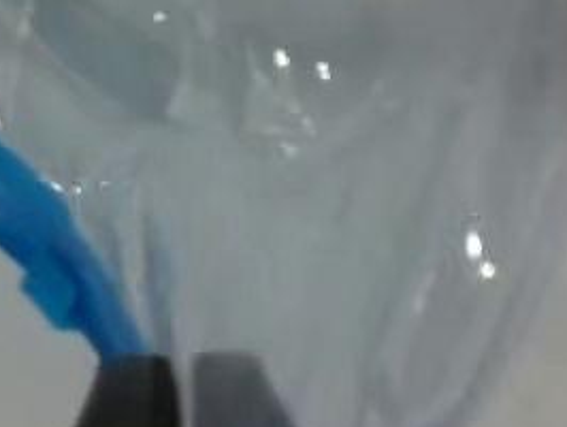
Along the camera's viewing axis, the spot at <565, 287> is 15.3 cm out.
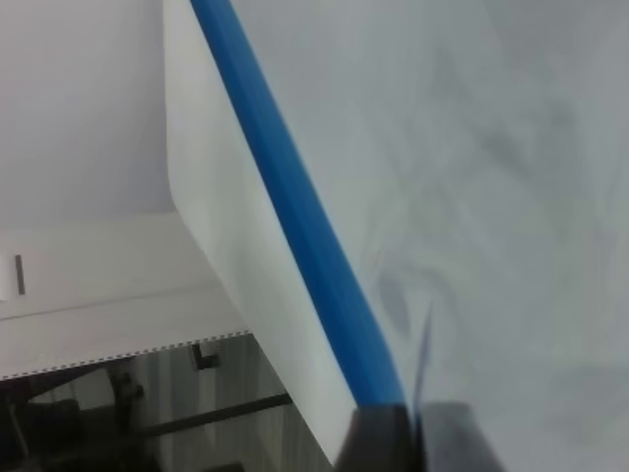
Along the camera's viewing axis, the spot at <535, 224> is 33.3 cm out.
